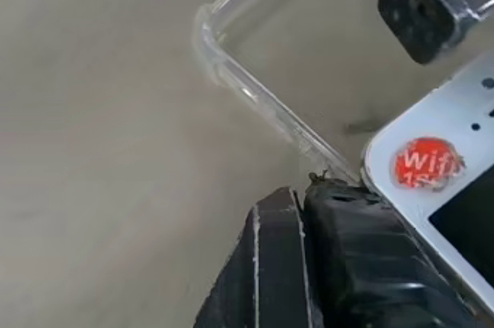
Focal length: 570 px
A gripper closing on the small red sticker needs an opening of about 12mm.
